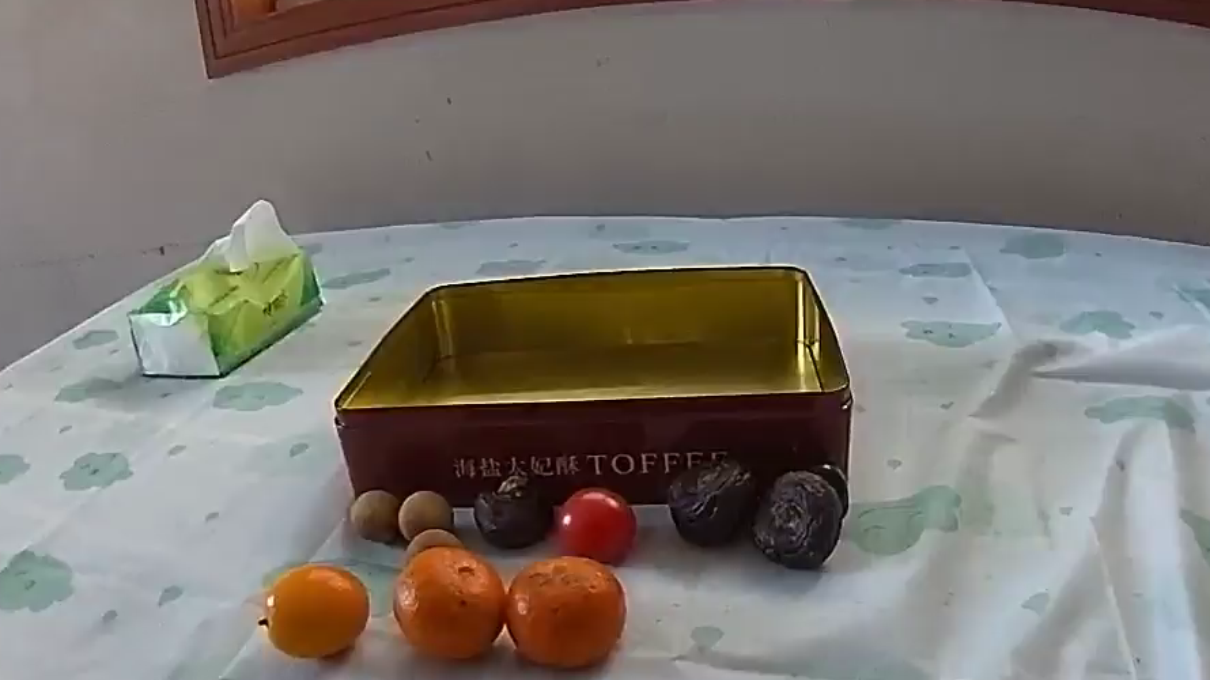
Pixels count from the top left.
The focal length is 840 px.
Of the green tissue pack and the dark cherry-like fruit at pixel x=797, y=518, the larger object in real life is the green tissue pack.
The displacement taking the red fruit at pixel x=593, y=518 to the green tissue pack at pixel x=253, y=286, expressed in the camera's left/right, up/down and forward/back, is 25.1 centimeters to the left, 15.5 centimeters up and 27.3 centimeters forward.
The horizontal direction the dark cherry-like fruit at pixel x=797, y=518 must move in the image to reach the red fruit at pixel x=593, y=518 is left.
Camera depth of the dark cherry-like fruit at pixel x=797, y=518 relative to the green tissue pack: closer.
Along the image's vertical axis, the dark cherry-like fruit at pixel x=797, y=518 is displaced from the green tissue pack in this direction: down.
